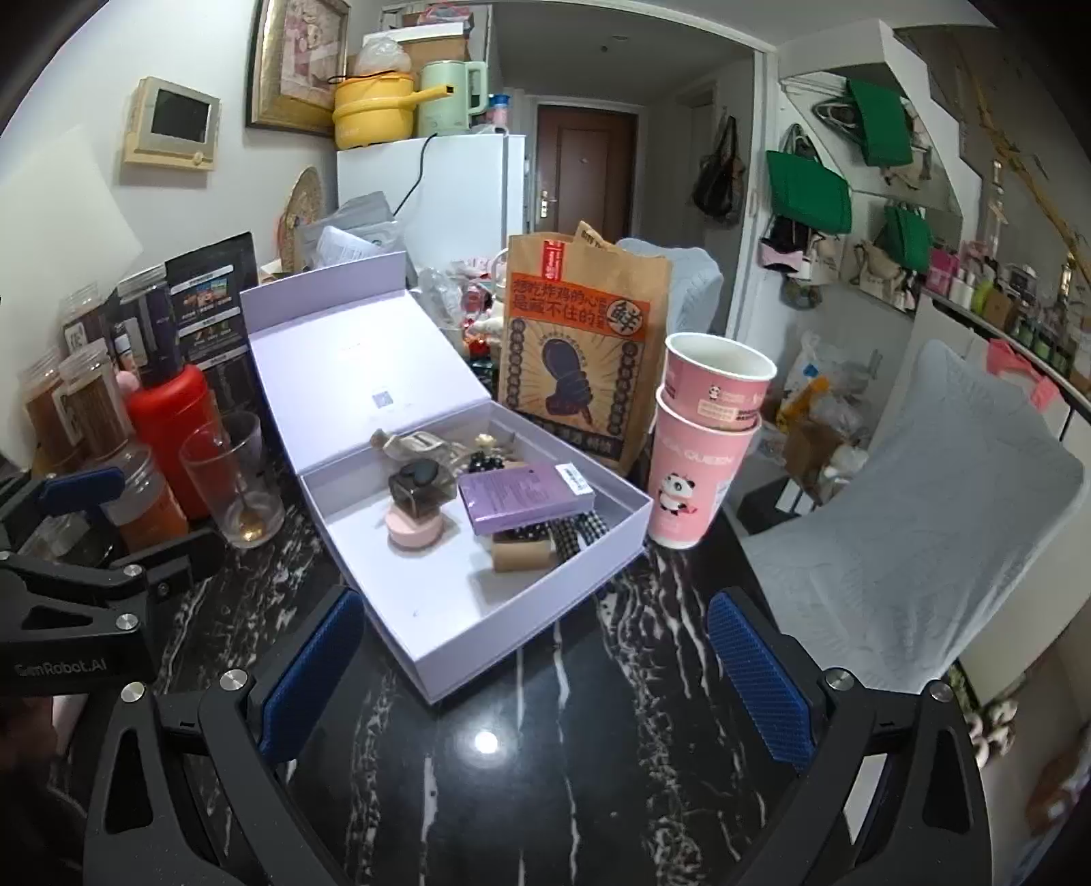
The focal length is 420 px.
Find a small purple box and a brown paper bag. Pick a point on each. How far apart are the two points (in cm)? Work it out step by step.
Small purple box: at (505, 499), depth ≈ 29.0 cm
Brown paper bag: at (585, 312), depth ≈ 36.2 cm
Gap in the image plane ≈ 17.5 cm
Depth gap = 36.2 − 29.0 = 7.2 cm
Distance = √(gap in the image plane² + depth gap²) = √(17.5² + 7.2²) = 18.9 cm
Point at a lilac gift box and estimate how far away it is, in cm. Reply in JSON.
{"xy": [350, 358], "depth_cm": 42.3}
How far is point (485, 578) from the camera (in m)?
0.329
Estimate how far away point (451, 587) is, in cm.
32.0
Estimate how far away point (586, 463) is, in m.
0.376
